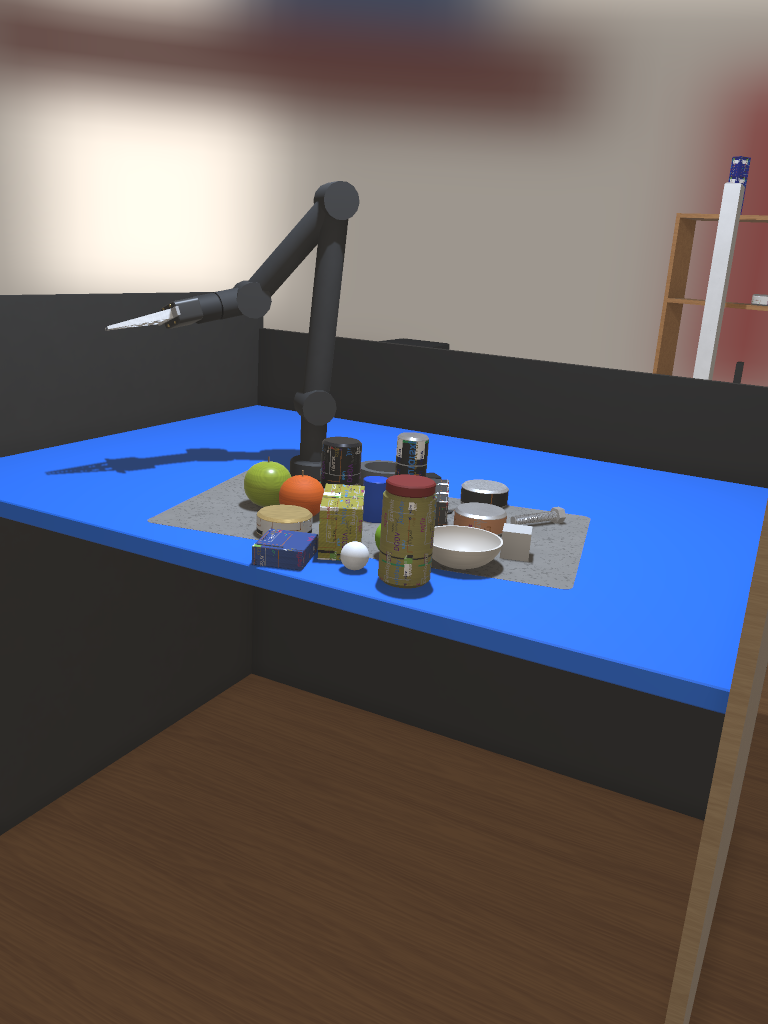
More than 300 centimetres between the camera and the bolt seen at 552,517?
No.
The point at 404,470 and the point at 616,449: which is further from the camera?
The point at 616,449.
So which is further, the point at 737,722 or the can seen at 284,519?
The can seen at 284,519.
